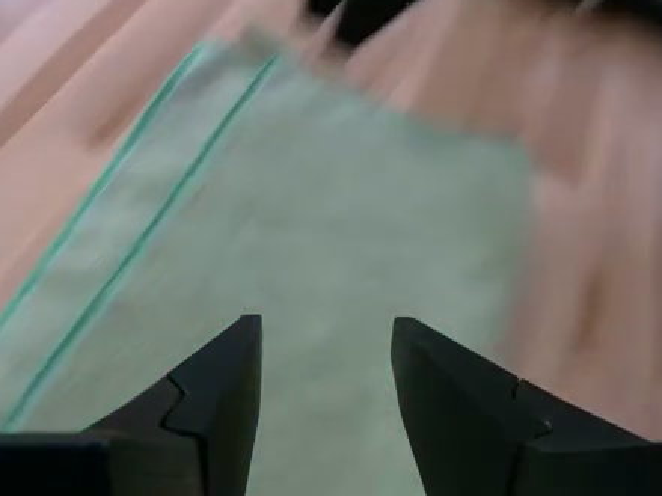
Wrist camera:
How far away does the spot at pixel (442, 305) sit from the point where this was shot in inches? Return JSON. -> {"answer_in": 9.7}
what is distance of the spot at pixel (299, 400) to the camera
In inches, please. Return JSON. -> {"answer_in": 8.2}
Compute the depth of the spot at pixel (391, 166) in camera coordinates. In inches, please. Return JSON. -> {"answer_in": 10.8}
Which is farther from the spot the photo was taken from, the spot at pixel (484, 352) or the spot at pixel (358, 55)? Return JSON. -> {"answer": "spot at pixel (358, 55)"}
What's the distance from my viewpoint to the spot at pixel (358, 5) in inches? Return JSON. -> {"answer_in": 12.8}
